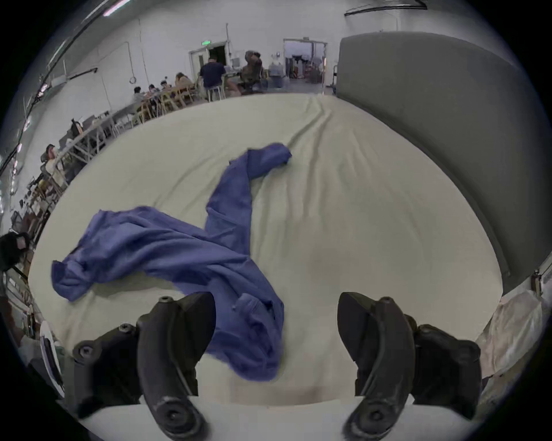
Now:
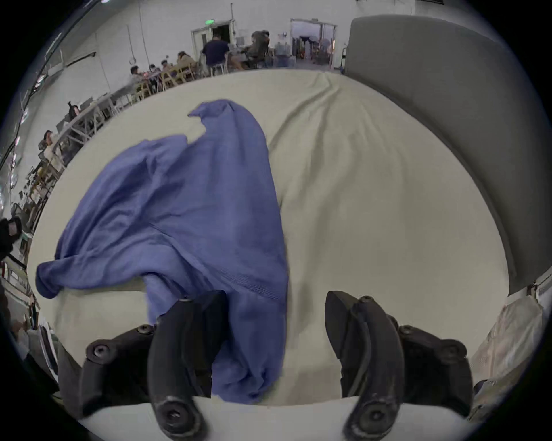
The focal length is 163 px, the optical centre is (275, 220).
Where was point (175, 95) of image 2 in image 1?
[175, 119]
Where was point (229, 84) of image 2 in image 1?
[227, 110]
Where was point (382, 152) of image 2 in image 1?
[369, 179]
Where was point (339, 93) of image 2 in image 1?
[331, 119]
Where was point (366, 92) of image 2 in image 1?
[356, 115]
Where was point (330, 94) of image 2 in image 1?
[322, 121]
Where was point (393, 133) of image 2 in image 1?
[381, 158]
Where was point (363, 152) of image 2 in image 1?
[351, 181]
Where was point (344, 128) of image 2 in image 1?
[335, 158]
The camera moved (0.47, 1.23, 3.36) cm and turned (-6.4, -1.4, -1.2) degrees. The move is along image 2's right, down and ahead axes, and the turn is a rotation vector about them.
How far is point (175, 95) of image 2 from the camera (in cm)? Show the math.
In image 1: (175, 119)
Lens distortion: too large to triangulate
Depth ≈ 52.6 cm
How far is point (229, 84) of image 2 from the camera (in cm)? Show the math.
In image 1: (227, 110)
Lens distortion: too large to triangulate
Depth ≈ 50.6 cm
